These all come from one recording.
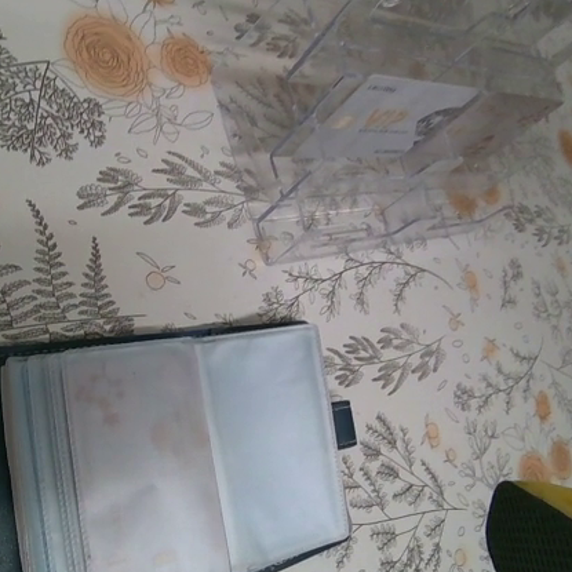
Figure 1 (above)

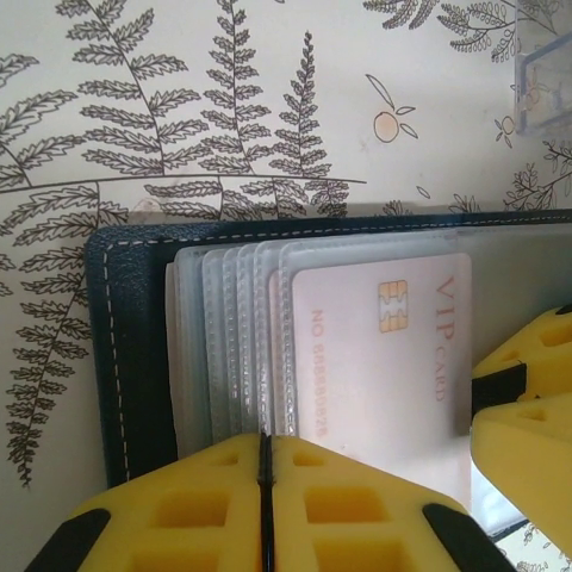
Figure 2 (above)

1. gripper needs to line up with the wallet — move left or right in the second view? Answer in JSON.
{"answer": "right"}
